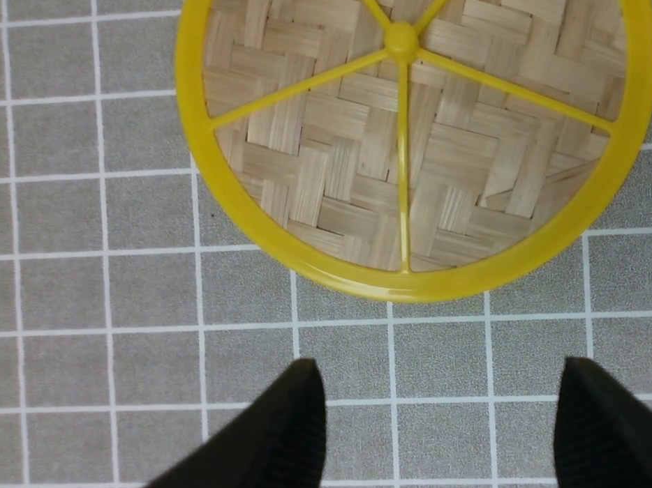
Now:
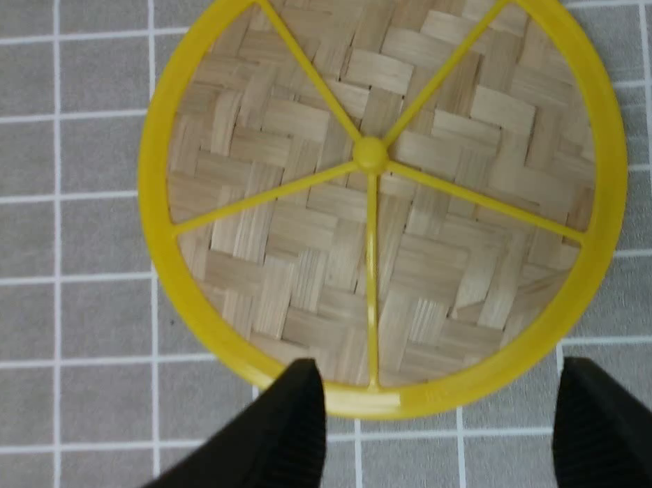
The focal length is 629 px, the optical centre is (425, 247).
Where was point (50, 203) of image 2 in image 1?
[91, 103]
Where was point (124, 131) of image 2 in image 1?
[160, 30]
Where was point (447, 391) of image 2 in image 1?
[475, 276]
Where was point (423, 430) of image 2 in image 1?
[452, 317]
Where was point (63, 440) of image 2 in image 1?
[114, 324]
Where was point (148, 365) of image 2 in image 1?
[191, 255]
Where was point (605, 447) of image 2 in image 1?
on the gripper
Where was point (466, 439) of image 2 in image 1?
[493, 324]
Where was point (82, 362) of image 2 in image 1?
[129, 252]
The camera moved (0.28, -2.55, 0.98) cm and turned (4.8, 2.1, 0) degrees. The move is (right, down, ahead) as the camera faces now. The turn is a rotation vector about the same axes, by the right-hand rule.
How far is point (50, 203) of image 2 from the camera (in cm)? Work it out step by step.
Match in image 1: (91, 103)
Lens distortion: small
Corrected for the turn = (91, 103) rotated by (-4.8, -2.1, 0) degrees = (66, 155)
Shift in y = 155 - 203 = -48 px
Pixels from centre = 155 - 247 = -92 px
Depth = (focal length * move down - pixels from centre * move ahead) / shift = (629 * (-2.55) - (-92) * 0.98) / (-48) = (-1603.95 - (-90.16)) / (-48) = -1513.79 / (-48) = 31.5 cm
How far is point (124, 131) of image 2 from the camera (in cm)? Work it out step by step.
Match in image 1: (160, 30)
Lens distortion: small
Corrected for the turn = (160, 30) rotated by (-4.8, -2.1, 0) degrees = (139, 84)
Shift in y = 84 - 131 = -47 px
Pixels from centre = 84 - 247 = -163 px
Depth = (focal length * move down - pixels from centre * move ahead) / shift = (629 * (-2.55) - (-163) * 0.98) / (-47) = (-1603.95 - (-159.74)) / (-47) = -1444.21 / (-47) = 30.7 cm
